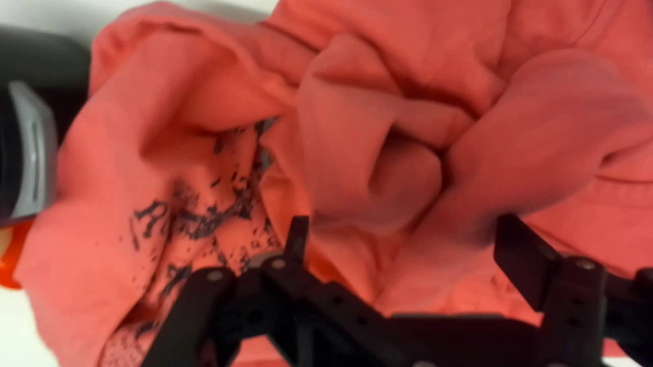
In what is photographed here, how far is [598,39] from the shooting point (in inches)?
6.69

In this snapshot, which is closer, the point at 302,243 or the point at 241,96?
the point at 302,243

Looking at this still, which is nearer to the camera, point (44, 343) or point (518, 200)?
point (518, 200)

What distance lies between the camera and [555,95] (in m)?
0.152

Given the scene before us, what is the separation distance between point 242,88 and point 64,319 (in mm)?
173

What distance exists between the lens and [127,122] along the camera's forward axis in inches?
6.80

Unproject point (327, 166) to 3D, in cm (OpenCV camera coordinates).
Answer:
(-0.1, -0.8, 16.0)

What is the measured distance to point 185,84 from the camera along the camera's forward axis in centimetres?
17.5

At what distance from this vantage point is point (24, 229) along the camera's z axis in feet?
0.922

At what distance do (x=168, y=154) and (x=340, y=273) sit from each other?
10.1 cm

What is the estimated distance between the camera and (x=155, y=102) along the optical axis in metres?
0.172

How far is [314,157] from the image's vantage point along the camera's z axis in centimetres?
16.1

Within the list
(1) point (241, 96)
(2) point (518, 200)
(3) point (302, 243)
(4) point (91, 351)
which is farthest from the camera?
(4) point (91, 351)

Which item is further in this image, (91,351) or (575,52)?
(91,351)

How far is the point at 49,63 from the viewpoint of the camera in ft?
0.658

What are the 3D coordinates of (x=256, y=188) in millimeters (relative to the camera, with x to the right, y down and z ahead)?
(-40, 2, 208)

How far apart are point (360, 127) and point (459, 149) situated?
0.048 metres

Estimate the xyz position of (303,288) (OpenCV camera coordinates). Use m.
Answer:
(-0.007, 0.028, 0.101)

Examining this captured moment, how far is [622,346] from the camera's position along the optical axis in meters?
0.116

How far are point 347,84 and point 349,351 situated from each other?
116mm

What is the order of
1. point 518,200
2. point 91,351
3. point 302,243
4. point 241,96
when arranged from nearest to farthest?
point 302,243 < point 518,200 < point 241,96 < point 91,351

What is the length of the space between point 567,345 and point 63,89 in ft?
0.790

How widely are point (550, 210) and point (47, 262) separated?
0.274 m
